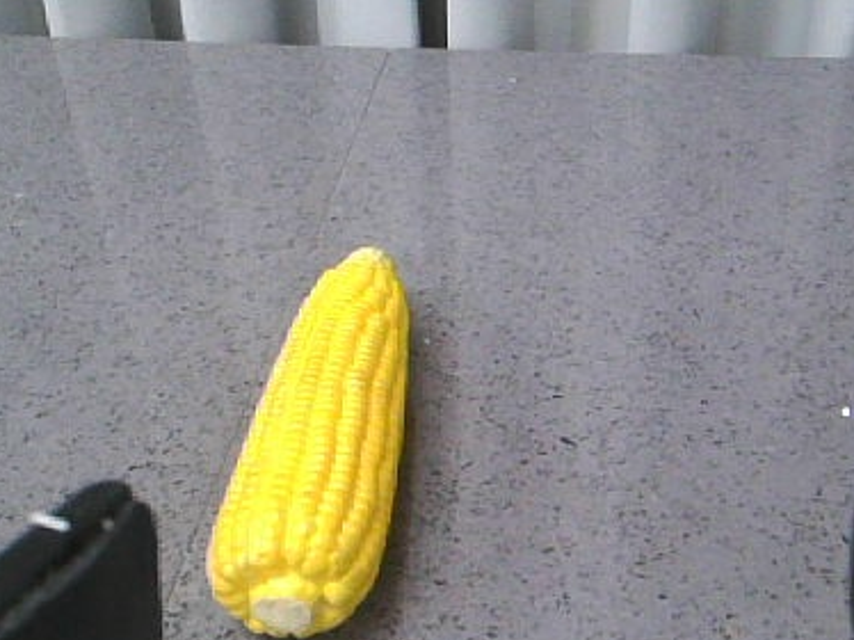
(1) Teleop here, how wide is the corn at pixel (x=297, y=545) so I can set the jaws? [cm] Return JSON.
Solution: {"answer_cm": 4.8}
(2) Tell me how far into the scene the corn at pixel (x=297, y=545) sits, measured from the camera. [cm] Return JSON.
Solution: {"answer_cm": 31.9}
